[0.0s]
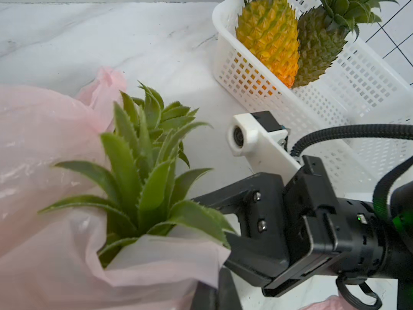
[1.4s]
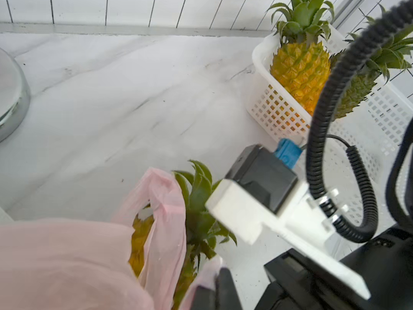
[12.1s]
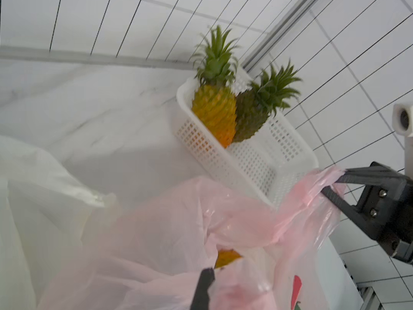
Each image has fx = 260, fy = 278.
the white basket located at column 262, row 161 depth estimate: 684 millimeters
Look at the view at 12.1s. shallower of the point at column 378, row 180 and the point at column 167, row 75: the point at column 378, row 180
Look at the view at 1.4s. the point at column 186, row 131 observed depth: 375 millimeters
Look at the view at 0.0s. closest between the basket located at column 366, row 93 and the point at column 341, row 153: the point at column 341, row 153
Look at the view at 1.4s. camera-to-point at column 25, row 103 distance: 295 millimeters
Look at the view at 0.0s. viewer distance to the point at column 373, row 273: 182 millimeters
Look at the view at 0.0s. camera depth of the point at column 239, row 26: 357 millimeters
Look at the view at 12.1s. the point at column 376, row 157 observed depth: 652 millimeters
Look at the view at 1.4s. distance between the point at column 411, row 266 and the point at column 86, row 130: 322 millimeters
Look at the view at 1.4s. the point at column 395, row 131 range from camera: 496 millimeters
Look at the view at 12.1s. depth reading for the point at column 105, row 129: 461 millimeters
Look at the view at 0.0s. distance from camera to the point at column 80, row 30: 353 millimeters
